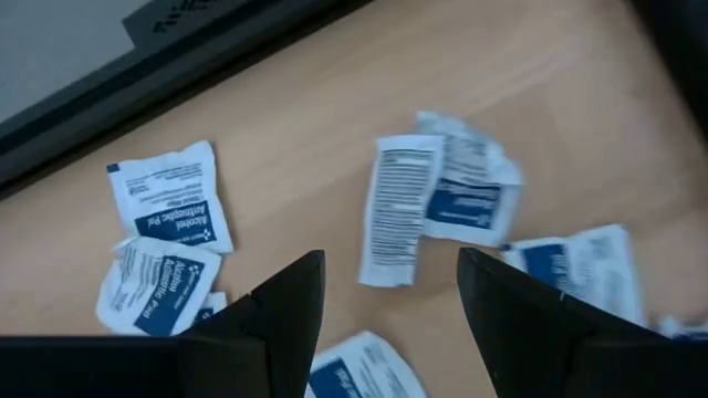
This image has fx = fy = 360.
| the white packet at (170, 210) left/right of gripper | left |
